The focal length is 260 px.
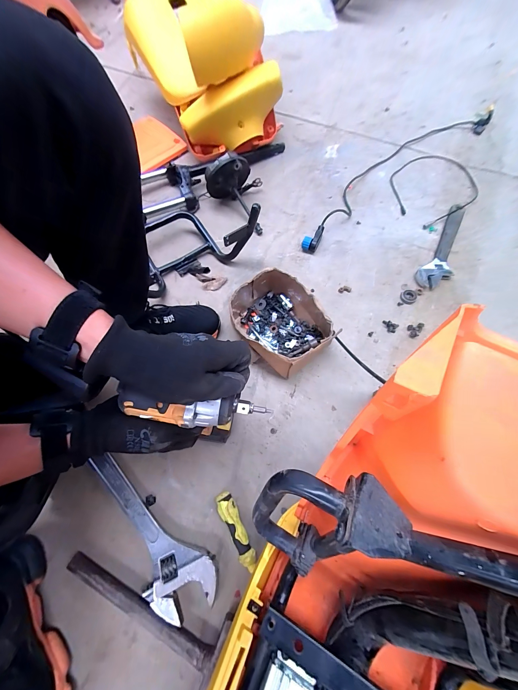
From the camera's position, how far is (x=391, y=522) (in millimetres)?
181

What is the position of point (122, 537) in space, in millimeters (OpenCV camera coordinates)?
(-235, 332, 448)

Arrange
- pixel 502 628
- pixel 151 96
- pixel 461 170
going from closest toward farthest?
pixel 502 628
pixel 461 170
pixel 151 96

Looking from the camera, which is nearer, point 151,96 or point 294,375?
point 294,375

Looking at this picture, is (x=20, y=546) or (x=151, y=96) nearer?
(x=20, y=546)

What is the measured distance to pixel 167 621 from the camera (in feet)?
1.269

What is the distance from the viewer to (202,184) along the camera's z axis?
0.773 m

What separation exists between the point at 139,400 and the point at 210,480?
28.2 cm

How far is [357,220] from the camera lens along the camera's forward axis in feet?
2.279

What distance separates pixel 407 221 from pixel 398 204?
64mm

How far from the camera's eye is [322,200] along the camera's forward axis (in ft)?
2.415

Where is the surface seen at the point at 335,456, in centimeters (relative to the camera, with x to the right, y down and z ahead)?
(7.2, 10.6, 24.5)

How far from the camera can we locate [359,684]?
280mm

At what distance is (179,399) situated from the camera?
23.1 cm

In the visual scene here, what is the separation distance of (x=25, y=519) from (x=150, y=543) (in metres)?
0.214

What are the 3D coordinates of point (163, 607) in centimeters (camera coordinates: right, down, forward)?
(-14.4, 39.6, 39.2)

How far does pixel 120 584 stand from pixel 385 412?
519 mm

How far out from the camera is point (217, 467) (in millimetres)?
482

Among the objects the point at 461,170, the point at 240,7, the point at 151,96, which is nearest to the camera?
the point at 240,7

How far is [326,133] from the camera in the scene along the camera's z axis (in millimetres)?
861

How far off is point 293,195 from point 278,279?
0.371m

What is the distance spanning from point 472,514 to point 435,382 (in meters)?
0.100

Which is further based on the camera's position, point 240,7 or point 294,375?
point 240,7
